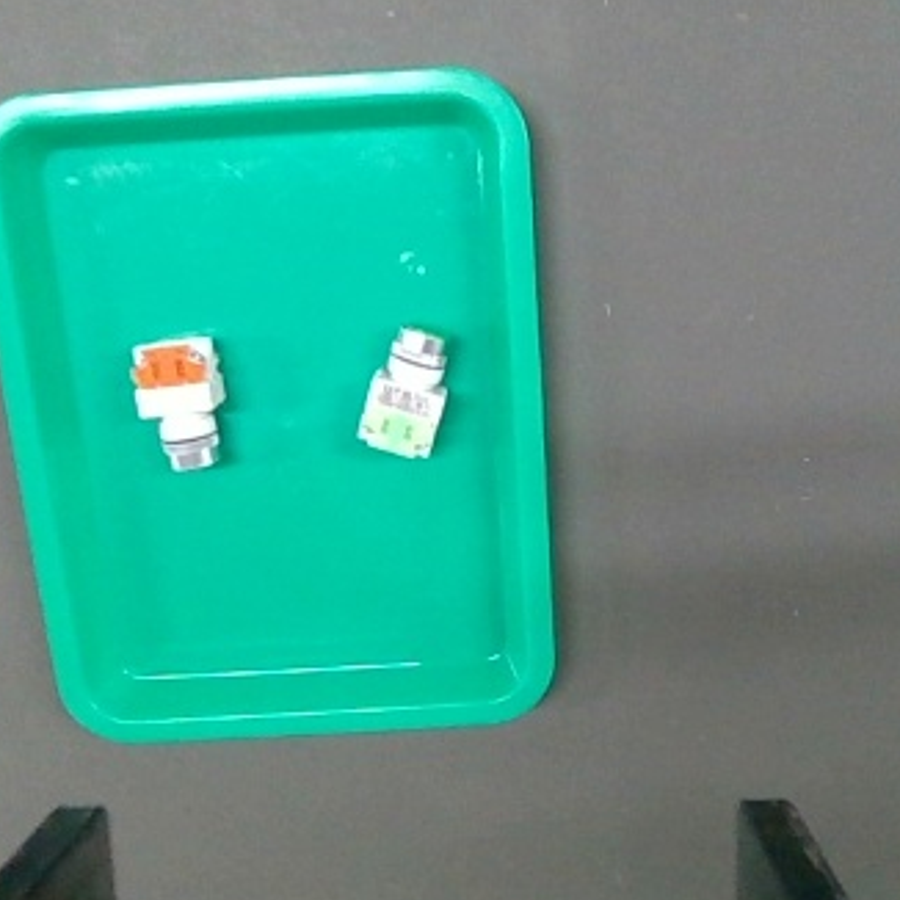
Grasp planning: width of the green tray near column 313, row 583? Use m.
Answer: approx. 0.261 metres
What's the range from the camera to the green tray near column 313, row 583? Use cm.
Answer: approx. 58.0 centimetres
